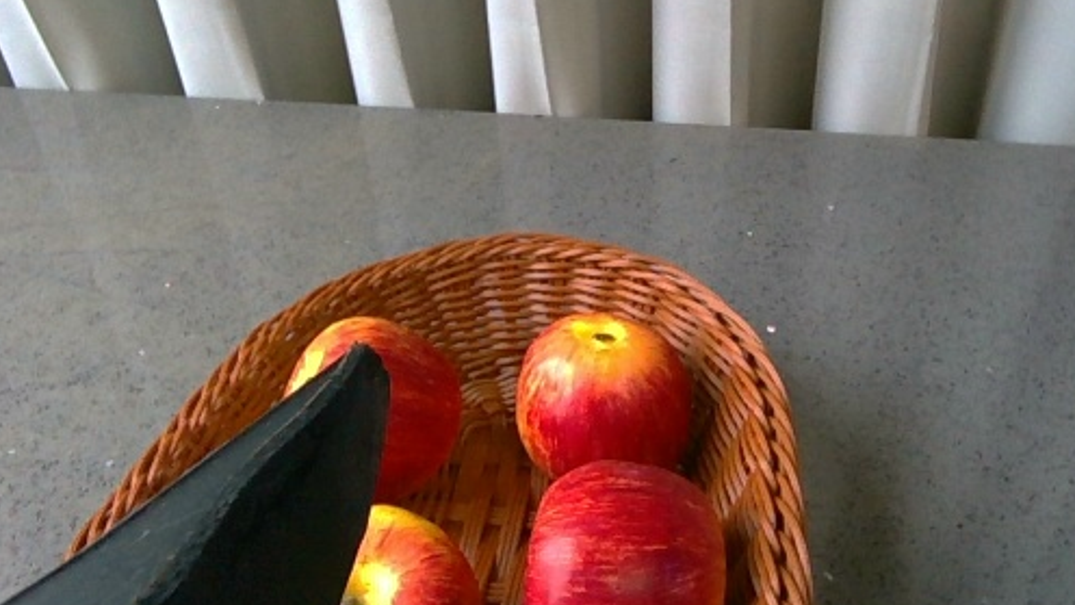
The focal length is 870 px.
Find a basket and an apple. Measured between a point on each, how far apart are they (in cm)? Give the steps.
Basket: at (482, 295), depth ≈ 43.0 cm
Apple: at (625, 551), depth ≈ 25.6 cm
Offset across the image ≈ 9.5 cm
Depth offset = 43.0 - 25.6 = 17.4 cm
Straight-line distance = √(offset across the image² + depth offset²) = √(9.5² + 17.4²) = 19.8 cm
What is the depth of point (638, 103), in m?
0.743
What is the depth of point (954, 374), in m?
0.454
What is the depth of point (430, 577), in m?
0.256
